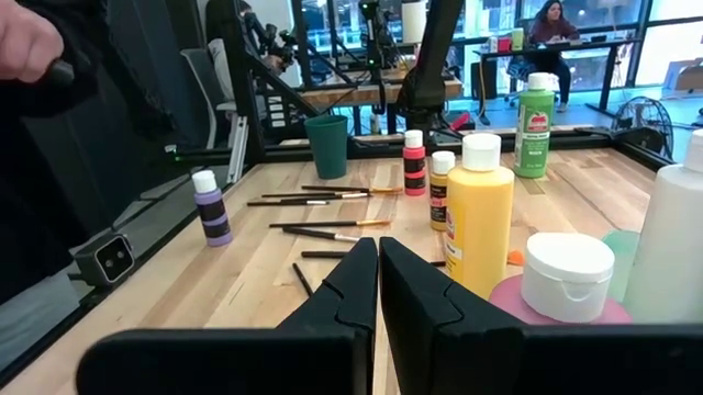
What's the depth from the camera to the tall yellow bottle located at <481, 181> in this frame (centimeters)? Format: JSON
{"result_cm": 25.9}
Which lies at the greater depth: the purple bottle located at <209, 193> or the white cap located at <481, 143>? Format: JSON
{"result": "purple bottle"}
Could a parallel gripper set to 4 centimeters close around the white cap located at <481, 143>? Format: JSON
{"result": true}
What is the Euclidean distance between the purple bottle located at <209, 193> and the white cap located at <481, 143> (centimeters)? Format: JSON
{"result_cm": 34.1}
